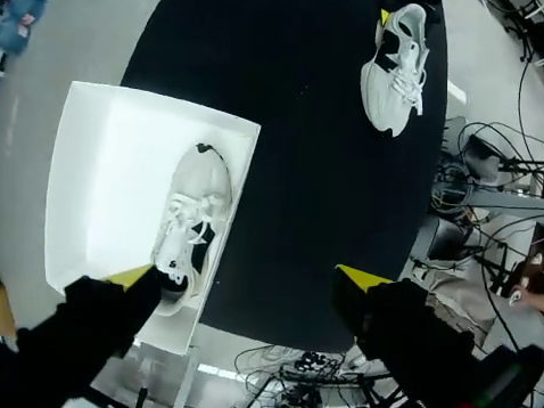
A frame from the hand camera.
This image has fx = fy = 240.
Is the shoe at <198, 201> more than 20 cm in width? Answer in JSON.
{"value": false}
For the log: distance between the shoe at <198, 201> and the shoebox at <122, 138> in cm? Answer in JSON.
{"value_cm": 21.7}
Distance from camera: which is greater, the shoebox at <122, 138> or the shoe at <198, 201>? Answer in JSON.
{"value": "shoebox"}
